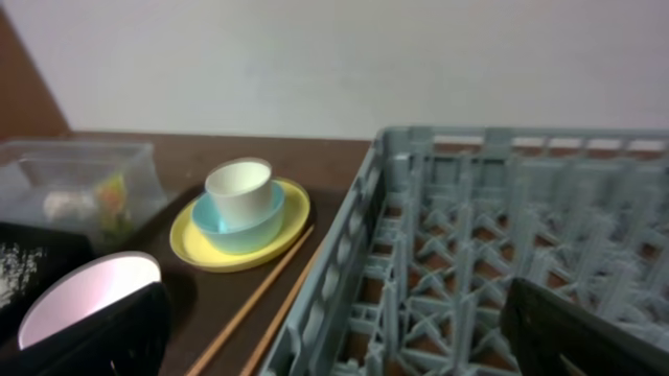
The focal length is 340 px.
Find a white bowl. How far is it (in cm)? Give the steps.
Location: (243, 170)
Opposite edges: (217, 205), (271, 176)
Size in the image = sqrt((271 - 217)^2 + (205 - 176)^2) = 61 px
Real size: about 7.0 cm
Distance = focal length * real size / size in the image = 340 * 7.0 / 61 = 39.0 cm
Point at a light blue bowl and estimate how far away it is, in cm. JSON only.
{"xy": [240, 240], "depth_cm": 39.5}
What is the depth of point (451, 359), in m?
0.266
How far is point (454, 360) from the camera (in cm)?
26.3
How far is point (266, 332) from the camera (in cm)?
32.3
